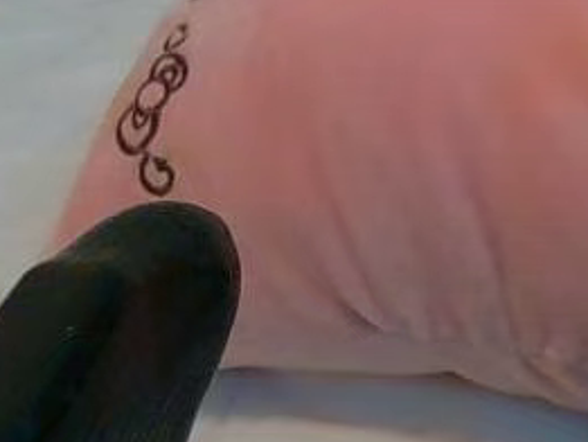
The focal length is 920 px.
* **the spot at (535, 206) to the pillow located at (485, 71) dist:** 38 millimetres.
* **Euclidean the spot at (41, 298)–the spot at (136, 280):** 8 millimetres.
* **extra camera distance the pillow located at (485, 71) compared to the spot at (136, 280):** 154 millimetres.
* **the spot at (131, 140) rearward offset from the spot at (535, 206):** 50 millimetres.
* **nearer of the spot at (32, 122) and the spot at (41, 298):** The spot at (41, 298).
* **the spot at (465, 373) depth from viewpoint:** 272 millimetres.
* **distance from the spot at (131, 140) to the spot at (32, 122):** 164 millimetres.
